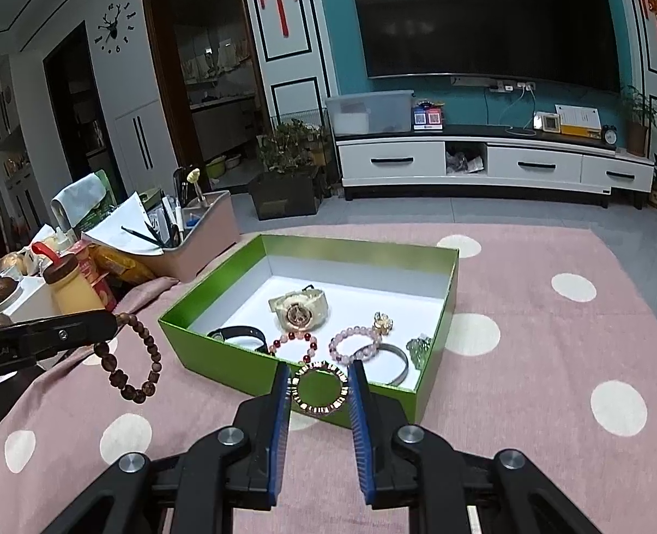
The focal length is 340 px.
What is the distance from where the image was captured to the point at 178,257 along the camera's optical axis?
51.4 centimetres

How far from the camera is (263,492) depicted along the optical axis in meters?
0.061

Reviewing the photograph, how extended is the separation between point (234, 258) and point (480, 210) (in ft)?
5.112

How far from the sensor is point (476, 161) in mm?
1721

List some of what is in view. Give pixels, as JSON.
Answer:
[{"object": "small ring bracelet", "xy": [319, 389]}]

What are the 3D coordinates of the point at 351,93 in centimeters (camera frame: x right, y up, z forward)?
(14.7, 109.6, 191.2)

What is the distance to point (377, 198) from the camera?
196.9cm

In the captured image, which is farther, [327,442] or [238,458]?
[327,442]

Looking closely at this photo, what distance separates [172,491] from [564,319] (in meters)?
0.413

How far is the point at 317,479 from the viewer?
227 millimetres

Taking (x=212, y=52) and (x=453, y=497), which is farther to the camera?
(x=212, y=52)

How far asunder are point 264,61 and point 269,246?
1991mm

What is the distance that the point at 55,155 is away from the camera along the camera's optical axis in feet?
8.605

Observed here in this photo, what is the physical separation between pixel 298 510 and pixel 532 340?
0.940ft

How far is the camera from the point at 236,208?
224.2 cm

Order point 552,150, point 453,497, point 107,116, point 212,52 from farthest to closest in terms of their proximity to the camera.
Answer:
point 212,52
point 107,116
point 552,150
point 453,497

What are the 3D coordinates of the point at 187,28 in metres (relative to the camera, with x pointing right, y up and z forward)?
(-1.696, 2.976, 3.092)

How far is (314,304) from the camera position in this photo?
375 millimetres
